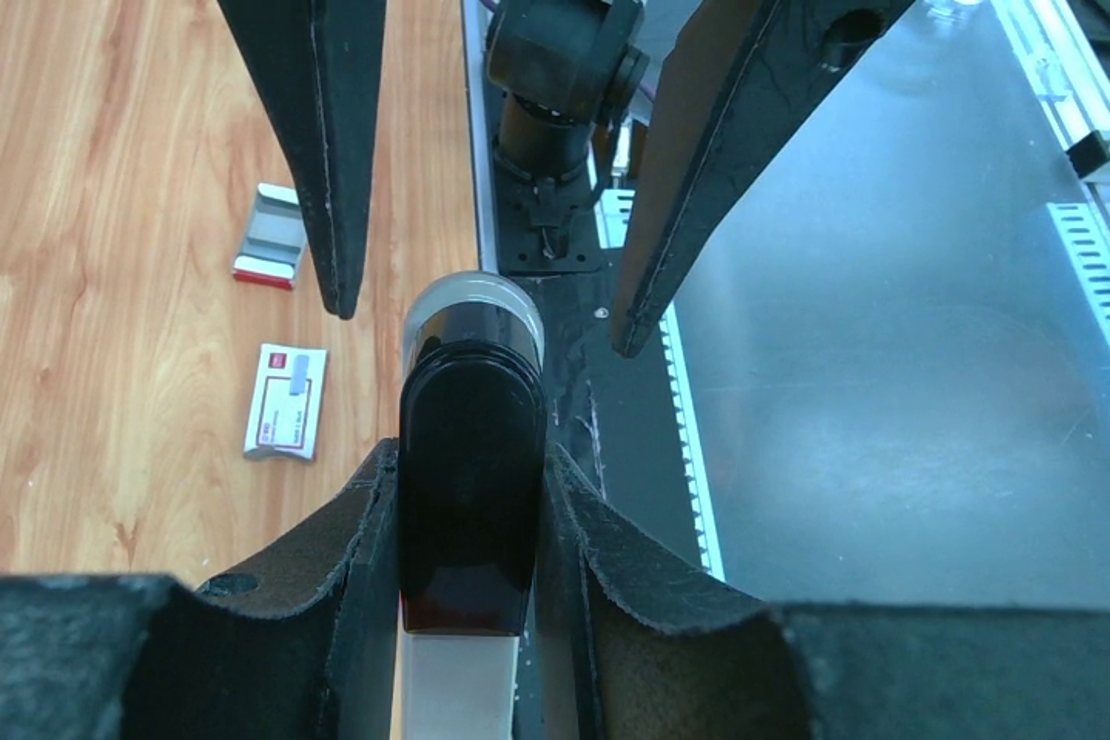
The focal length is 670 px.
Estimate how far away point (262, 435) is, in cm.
37.8
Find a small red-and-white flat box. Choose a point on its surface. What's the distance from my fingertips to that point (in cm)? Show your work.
Where the fingertips would meet: pixel (471, 454), depth ≈ 14.9 cm
Small red-and-white flat box: pixel (285, 401), depth ≈ 38.6 cm
Ahead = object depth − fingertip depth = 38.6 − 14.9 = 23.7 cm
Right of the fingertips ≈ -11.0 cm
Down from the fingertips ≈ -0.3 cm
Total distance = √(ahead² + right² + down²) = √(23.7² + (-11.0)² + (-0.3)²) = 26.1 cm
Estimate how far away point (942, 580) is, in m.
0.41
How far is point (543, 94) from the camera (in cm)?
37.6
